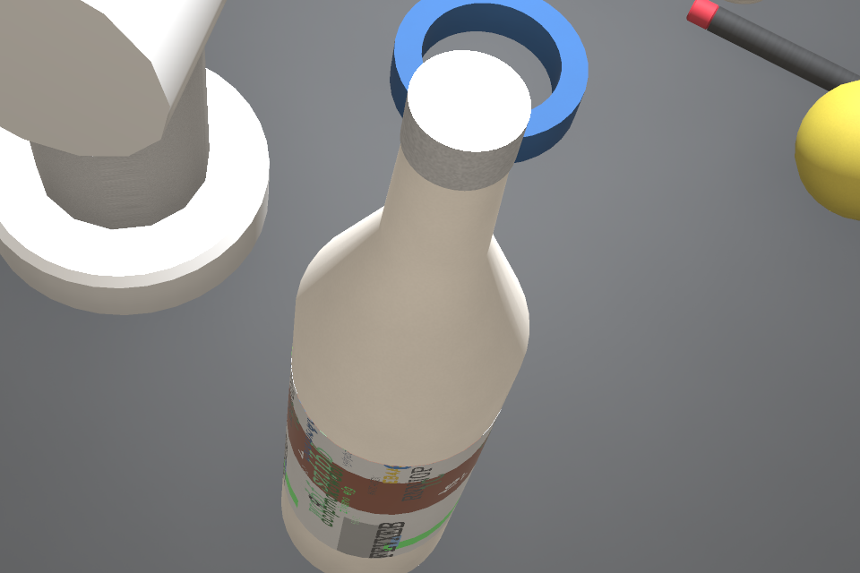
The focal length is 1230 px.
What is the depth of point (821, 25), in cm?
73.2
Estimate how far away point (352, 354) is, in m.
0.37
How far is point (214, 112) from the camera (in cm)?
60.4
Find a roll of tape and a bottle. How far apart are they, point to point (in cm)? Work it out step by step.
Roll of tape: pixel (512, 24), depth ≈ 68.6 cm
Bottle: pixel (408, 332), depth ≈ 35.4 cm
Gap in the image plane ≈ 16.8 cm
Depth gap = 68.6 − 35.4 = 33.2 cm
Distance = √(gap in the image plane² + depth gap²) = √(16.8² + 33.2²) = 37.2 cm
